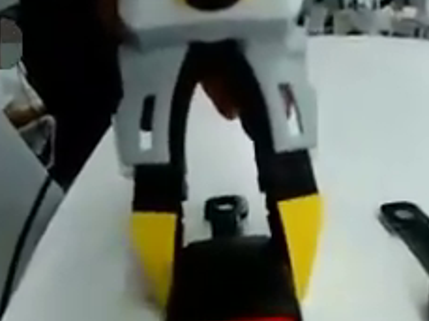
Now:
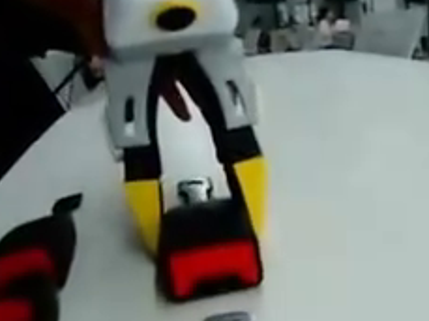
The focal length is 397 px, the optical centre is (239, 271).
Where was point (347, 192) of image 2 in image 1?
out of view
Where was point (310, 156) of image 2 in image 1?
out of view
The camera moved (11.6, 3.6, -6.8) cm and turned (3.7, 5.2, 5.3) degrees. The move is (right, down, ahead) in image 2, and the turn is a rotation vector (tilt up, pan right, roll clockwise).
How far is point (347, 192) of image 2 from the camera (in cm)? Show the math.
In image 1: out of view, so can't triangulate
Depth ≈ 28.9 cm
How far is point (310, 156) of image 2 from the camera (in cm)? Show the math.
In image 1: out of view, so can't triangulate
Depth ≈ 36.1 cm
